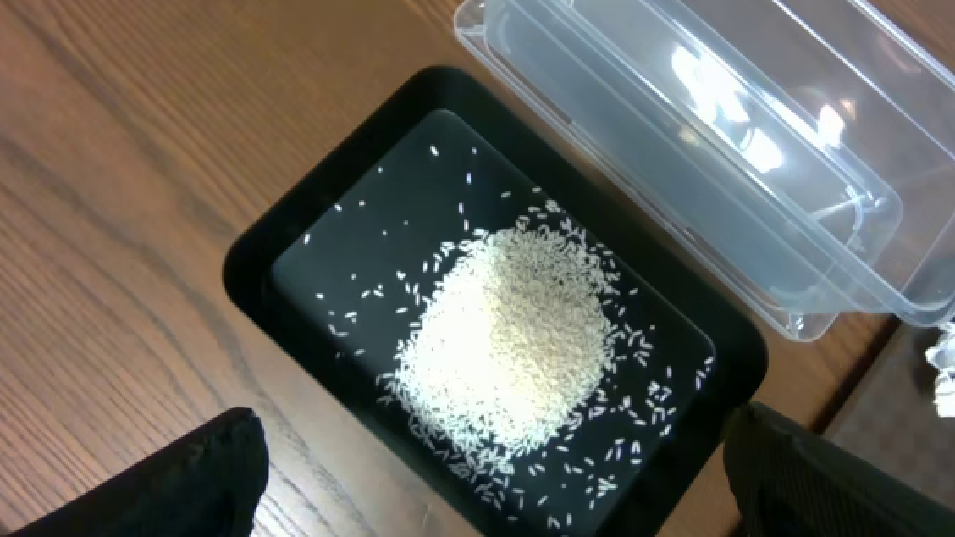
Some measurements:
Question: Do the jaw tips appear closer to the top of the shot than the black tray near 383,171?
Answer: No.

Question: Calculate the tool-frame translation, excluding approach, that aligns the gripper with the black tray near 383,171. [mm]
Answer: It's 69 millimetres left and 44 millimetres down in the gripper's frame.

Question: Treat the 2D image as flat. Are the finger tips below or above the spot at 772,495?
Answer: The finger tips appear above the spot at 772,495 in the 2D image.

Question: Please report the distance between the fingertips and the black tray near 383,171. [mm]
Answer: It's 276 millimetres.

